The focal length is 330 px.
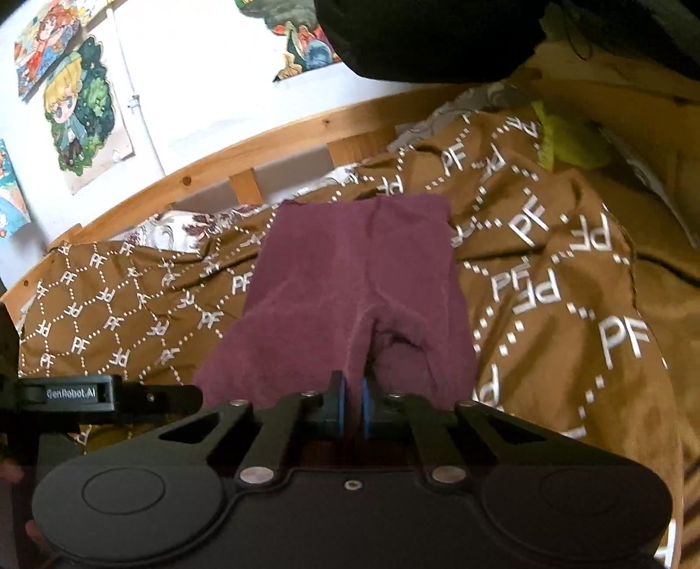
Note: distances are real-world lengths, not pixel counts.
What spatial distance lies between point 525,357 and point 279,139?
21.78 inches

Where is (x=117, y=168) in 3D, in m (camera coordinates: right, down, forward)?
(-0.601, -0.340, 0.605)

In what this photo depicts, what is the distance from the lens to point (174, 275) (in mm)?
493

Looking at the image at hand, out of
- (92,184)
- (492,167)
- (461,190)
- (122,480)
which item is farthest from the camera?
(92,184)

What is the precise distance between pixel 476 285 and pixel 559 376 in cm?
11.3

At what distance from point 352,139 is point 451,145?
269 millimetres

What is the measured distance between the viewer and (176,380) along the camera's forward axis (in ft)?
1.187

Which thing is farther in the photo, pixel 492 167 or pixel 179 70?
pixel 179 70

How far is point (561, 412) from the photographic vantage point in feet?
0.470

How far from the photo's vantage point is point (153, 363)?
15.35 inches

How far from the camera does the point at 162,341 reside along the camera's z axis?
1.363 ft

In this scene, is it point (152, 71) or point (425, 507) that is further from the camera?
point (152, 71)

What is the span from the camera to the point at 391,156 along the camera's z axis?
399 millimetres

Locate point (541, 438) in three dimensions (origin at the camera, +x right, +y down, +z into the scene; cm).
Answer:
(4.6, 3.4, 6.7)

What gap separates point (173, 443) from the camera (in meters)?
0.062

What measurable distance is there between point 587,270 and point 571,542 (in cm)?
20.2

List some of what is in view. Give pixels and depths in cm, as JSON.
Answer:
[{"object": "yellow-green cloth", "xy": [565, 140], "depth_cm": 27.3}, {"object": "wooden bed rail", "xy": [262, 145], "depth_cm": 54.5}, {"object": "duvet folds", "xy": [568, 306], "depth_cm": 17.6}]

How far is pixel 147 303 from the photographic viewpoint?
18.45 inches
